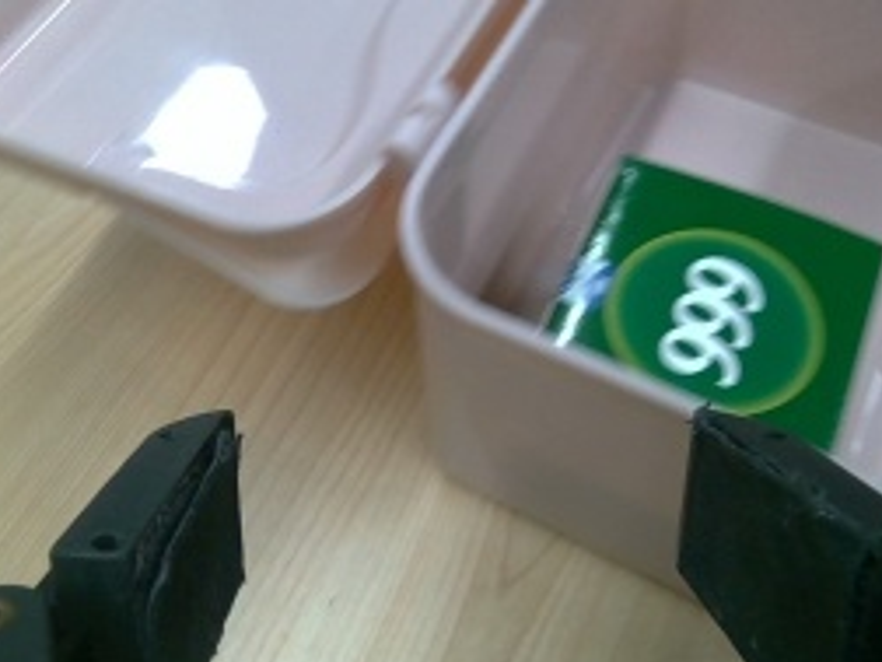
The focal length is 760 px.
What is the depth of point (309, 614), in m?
0.251
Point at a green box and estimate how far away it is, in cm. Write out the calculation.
Pixel: (719, 288)
Edge pixels: (586, 240), (860, 348)
Span in the image = √((860 − 586)² + (348 − 240)²) = 295 px
Actual span ≈ 7.2 cm
Depth = focal length × actual span ÷ span in the image = 760 × 7.2 ÷ 295 = 18.5 cm
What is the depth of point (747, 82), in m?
0.308
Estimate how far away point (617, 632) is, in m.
0.242
